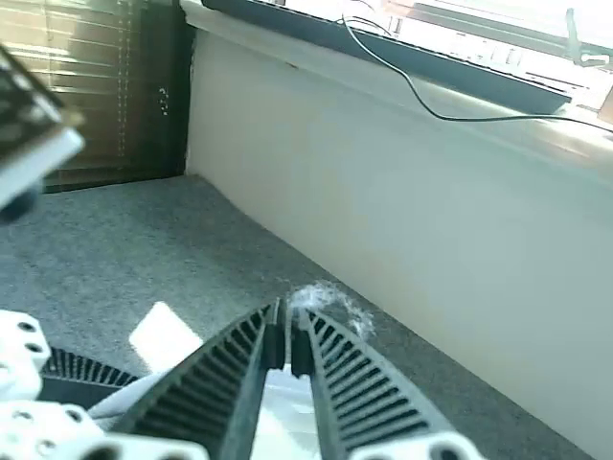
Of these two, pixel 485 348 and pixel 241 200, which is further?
pixel 241 200

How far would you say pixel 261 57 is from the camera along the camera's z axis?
0.568 m

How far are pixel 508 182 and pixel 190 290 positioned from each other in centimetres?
34.5

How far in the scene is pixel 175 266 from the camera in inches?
20.09

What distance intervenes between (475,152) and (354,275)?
213mm

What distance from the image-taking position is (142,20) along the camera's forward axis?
62.0 cm

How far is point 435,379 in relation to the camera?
0.444 m

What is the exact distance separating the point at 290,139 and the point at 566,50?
0.480 m

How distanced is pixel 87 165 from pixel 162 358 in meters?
0.395

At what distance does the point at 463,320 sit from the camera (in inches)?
18.13

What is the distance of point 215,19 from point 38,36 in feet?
0.725

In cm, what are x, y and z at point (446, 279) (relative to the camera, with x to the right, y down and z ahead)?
(13.8, 5.2, 46.4)

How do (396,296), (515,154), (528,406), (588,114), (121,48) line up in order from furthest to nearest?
1. (121,48)
2. (396,296)
3. (528,406)
4. (515,154)
5. (588,114)

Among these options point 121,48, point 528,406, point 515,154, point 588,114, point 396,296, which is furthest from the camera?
point 121,48

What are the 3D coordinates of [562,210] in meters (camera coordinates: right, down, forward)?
(0.212, -0.017, 0.376)

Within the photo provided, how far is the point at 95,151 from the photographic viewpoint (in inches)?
25.68

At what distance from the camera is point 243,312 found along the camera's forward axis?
46.8 cm

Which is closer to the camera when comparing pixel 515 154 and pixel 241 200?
pixel 515 154

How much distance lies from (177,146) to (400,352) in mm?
490

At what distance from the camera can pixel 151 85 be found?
659 mm

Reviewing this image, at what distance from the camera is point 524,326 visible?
1.378 ft

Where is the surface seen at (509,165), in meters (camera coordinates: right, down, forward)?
(0.174, -0.059, 0.396)

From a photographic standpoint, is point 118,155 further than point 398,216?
Yes
